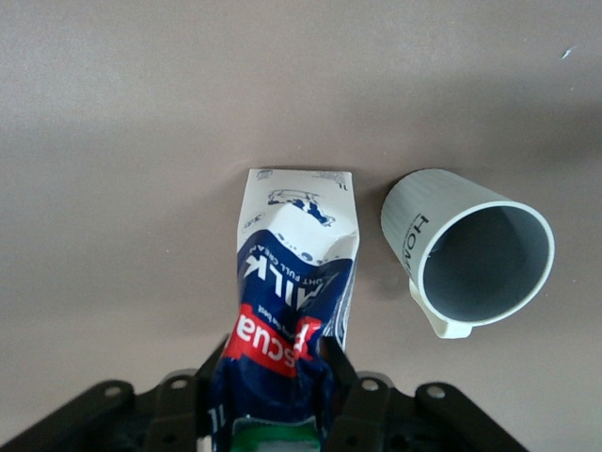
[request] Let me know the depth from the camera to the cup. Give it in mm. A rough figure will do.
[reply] About 274 millimeters
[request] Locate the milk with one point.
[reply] x=293, y=282
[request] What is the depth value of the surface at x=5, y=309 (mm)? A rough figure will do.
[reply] About 307 millimeters
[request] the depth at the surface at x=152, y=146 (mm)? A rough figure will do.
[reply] About 265 millimeters
